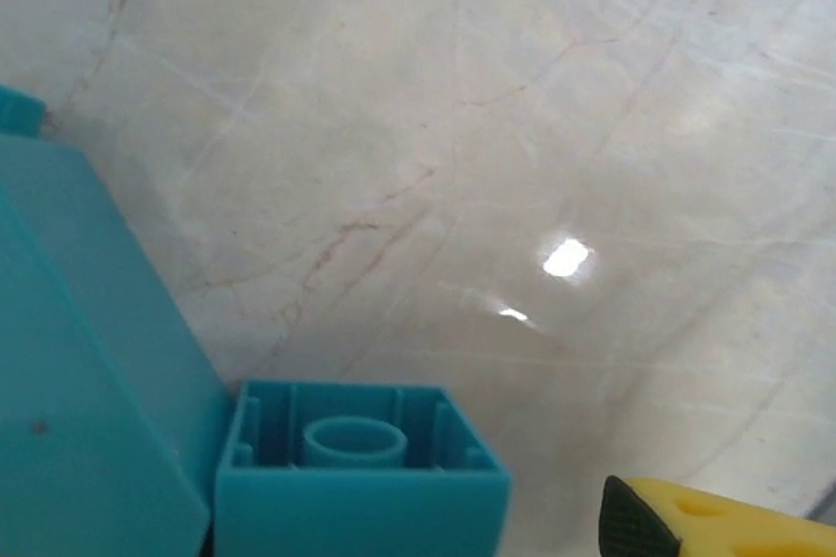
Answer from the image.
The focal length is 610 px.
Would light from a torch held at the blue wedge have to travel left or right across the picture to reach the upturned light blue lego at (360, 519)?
right
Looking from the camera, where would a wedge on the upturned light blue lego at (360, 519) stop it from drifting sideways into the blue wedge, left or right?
left
